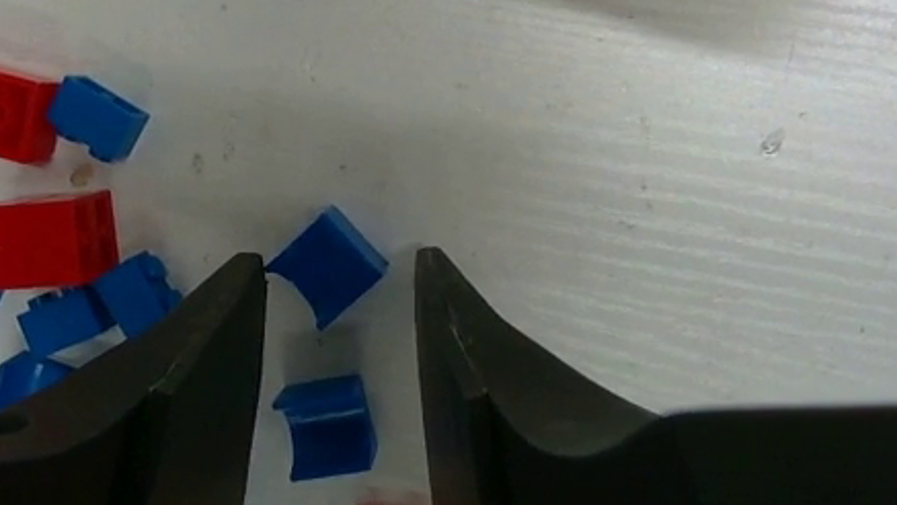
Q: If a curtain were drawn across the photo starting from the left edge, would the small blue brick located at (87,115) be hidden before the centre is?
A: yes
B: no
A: A
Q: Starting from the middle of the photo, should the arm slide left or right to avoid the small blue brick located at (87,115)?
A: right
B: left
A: A
